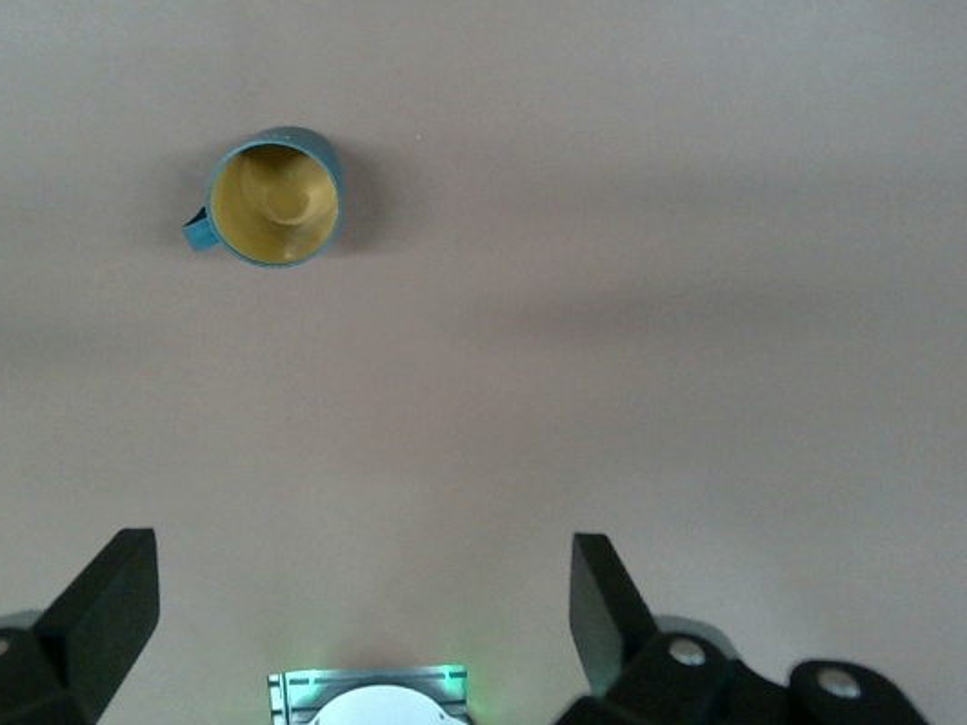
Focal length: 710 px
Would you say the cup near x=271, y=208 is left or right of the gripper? left
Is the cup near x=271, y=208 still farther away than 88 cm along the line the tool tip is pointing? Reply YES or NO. NO
